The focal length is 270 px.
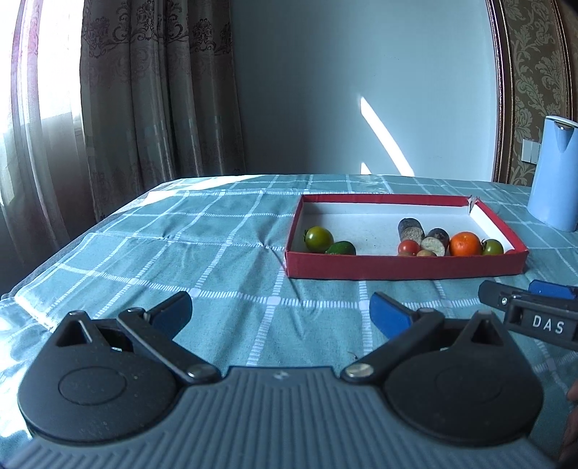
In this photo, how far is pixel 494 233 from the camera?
1.050 ft

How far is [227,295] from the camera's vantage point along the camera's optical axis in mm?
271

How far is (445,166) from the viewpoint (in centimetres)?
97.6

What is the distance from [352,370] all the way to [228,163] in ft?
4.430

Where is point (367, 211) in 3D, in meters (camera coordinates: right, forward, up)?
(0.144, 0.430, 0.028)

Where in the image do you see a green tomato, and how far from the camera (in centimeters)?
(319, 238), 30.6 centimeters

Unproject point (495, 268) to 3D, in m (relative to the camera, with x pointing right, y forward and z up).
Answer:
(0.255, 0.243, -0.047)

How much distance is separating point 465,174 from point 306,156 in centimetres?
74.8

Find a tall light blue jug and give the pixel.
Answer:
(555, 173)

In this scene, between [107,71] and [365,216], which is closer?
[365,216]

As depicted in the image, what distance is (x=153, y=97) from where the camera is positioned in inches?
30.63

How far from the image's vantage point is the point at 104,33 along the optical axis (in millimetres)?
609

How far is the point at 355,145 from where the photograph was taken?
113.4 centimetres

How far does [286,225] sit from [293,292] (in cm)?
15.8

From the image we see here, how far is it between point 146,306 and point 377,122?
3.641 feet

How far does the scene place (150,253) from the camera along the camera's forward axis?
13.96 inches

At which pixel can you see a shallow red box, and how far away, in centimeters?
(405, 269), 26.1 centimeters

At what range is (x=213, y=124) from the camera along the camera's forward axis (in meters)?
1.179

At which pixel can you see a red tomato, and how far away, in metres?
[408,247], 0.294 metres

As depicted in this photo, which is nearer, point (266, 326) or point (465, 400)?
point (465, 400)

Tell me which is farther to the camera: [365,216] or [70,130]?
[70,130]

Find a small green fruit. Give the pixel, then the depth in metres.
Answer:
(341,248), 0.287 metres
